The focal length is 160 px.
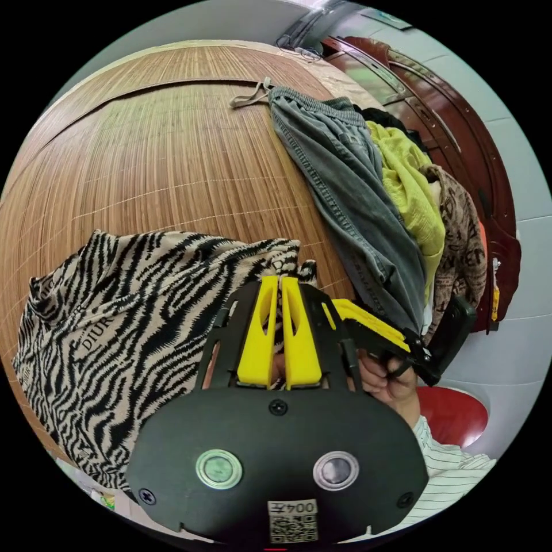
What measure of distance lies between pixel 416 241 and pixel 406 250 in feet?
0.104

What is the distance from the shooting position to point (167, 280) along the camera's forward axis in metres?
0.159

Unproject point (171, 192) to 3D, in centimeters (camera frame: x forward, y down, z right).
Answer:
(17.3, -12.1, -14.7)

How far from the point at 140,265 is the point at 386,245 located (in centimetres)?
34.9

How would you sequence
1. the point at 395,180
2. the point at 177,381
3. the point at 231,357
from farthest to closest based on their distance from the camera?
1. the point at 395,180
2. the point at 177,381
3. the point at 231,357

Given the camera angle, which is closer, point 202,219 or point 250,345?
point 250,345

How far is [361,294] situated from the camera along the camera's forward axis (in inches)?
10.98

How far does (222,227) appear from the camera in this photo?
20.3cm

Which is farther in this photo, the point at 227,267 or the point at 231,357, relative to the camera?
the point at 227,267

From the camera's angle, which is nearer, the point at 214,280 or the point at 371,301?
the point at 214,280

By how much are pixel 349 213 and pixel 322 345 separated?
23.8 centimetres

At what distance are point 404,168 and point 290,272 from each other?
11.77 inches

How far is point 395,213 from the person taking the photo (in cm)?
21.3

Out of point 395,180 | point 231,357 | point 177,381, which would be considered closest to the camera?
point 231,357

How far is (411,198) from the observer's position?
0.195m

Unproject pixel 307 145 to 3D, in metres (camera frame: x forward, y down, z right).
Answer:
(0.217, -0.231, 0.049)

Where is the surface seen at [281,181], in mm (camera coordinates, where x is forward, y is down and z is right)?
(245, -168, 4)

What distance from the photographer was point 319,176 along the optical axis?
23.3 cm

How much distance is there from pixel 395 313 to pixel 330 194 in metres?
0.249

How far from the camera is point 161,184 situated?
0.166 m

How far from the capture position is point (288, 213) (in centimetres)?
24.6

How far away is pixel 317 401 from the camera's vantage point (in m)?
0.047

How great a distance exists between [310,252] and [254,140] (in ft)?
0.758
